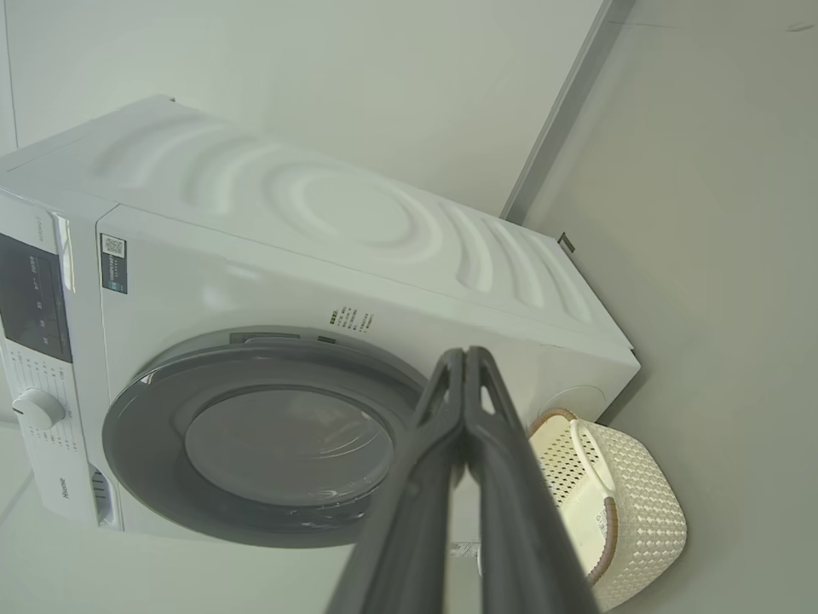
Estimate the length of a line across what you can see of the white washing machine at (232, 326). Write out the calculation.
Actual size: about 75.3 cm
Edge pixels: (18, 412), (500, 220)
Size in the image = sqrt((500 - 18)^2 + (412 - 220)^2) = 519 px
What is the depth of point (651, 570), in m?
0.471
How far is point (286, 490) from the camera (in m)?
0.673
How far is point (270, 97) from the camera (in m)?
0.883
